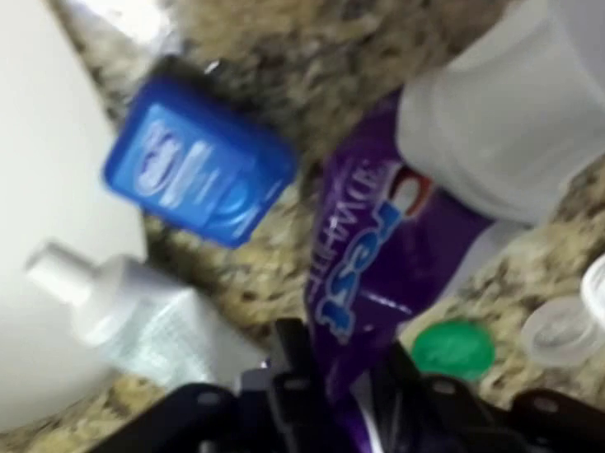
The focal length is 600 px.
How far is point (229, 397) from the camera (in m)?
0.121
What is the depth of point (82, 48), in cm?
17.2
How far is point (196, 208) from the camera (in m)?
0.185
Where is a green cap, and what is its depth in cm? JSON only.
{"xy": [452, 351], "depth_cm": 24.6}
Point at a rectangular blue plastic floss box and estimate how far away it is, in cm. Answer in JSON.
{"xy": [199, 165], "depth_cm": 17.7}
